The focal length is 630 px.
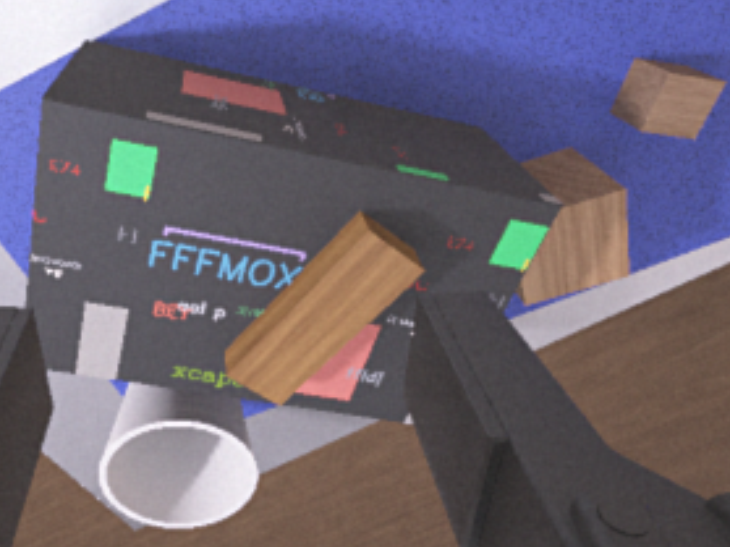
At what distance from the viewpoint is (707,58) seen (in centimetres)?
32.0

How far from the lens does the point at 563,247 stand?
0.994 feet

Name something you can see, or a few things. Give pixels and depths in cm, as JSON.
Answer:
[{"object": "box", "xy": [242, 215], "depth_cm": 22.0}, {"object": "block", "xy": [323, 310], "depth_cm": 23.2}, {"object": "cup", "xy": [179, 459], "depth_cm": 32.8}, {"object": "cube", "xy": [579, 229], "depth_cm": 29.9}]

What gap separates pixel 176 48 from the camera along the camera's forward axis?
25.9 centimetres

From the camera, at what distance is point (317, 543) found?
1.971 meters

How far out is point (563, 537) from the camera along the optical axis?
69mm

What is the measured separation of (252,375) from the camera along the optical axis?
24.2cm
